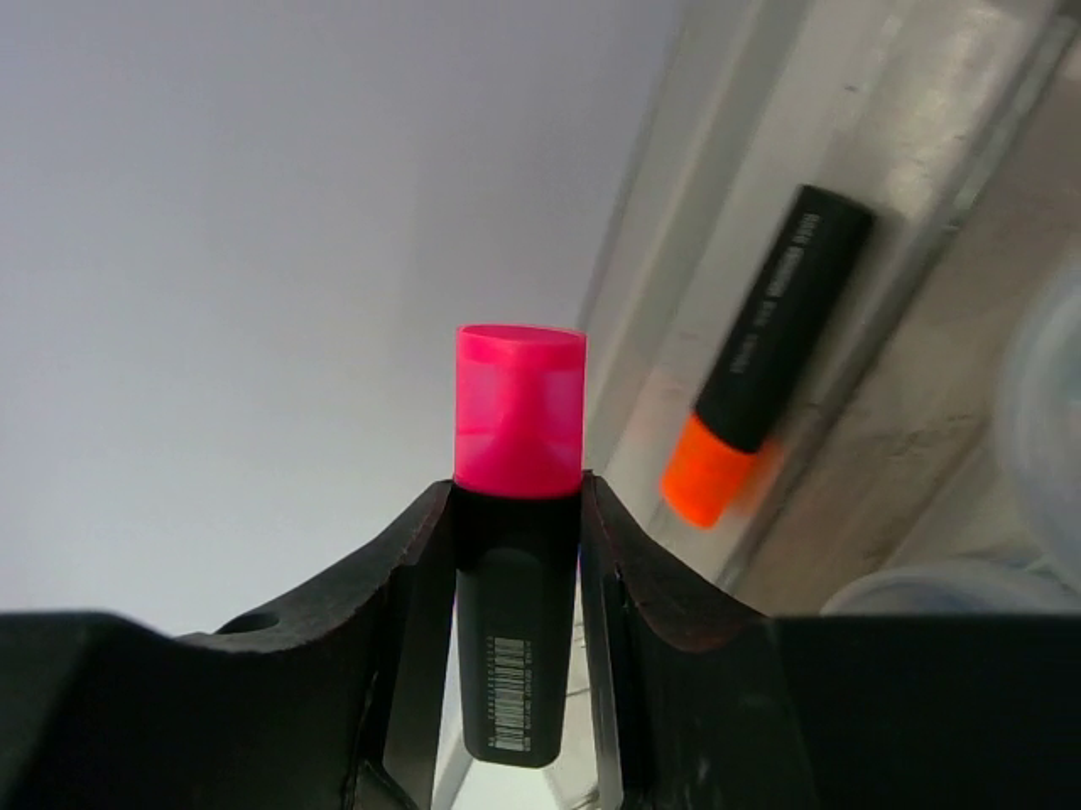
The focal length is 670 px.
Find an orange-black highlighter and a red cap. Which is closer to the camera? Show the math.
Orange-black highlighter: pixel (813, 257), depth ≈ 17.4 cm
Red cap: pixel (519, 414), depth ≈ 12.8 cm
Comparison: 12.8 < 17.4
Closer to the camera: red cap
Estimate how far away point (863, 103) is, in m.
0.17
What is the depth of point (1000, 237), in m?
0.14
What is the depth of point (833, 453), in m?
0.18
